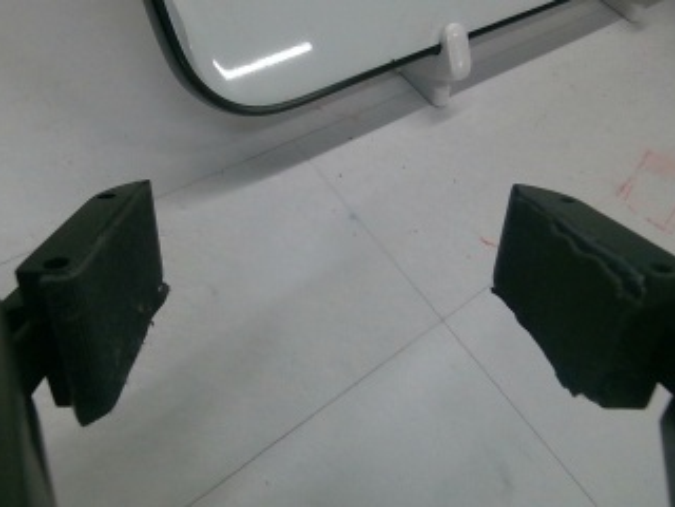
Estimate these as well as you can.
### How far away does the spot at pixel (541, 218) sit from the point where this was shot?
Approximately 0.094 metres.

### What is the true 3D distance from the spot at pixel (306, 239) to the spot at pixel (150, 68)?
Best guess: 0.107 metres.

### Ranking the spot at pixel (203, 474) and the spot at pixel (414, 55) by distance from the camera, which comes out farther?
Probably the spot at pixel (414, 55).

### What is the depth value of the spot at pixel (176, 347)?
About 0.139 metres from the camera.

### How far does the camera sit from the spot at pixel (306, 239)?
Looks like 0.169 metres.

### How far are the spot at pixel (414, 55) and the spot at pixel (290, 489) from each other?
Somewhere around 0.166 metres.

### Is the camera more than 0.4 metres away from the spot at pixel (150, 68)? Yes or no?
No.

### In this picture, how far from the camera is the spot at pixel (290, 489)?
About 0.126 metres from the camera.

